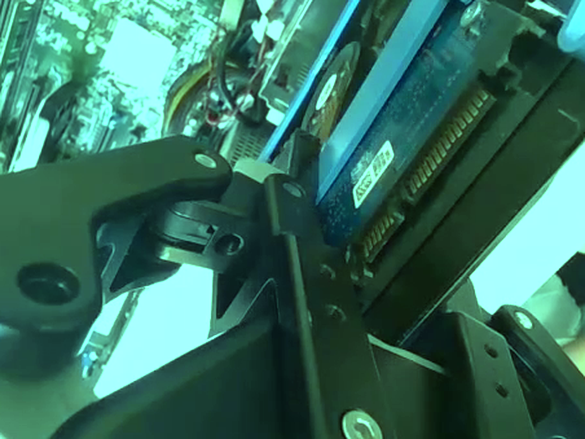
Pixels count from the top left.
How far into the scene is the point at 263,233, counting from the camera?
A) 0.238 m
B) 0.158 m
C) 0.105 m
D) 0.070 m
C
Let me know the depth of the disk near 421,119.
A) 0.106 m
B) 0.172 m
A
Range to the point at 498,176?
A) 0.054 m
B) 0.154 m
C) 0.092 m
C
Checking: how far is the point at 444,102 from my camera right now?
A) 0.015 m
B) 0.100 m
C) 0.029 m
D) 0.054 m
B
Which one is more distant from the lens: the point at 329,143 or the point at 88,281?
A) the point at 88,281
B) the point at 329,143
B
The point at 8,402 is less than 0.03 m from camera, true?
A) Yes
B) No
B
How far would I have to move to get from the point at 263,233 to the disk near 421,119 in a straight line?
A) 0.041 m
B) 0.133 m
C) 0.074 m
A
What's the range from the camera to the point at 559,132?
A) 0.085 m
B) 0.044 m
A
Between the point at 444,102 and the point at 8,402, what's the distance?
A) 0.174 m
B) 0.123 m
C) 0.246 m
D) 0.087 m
D
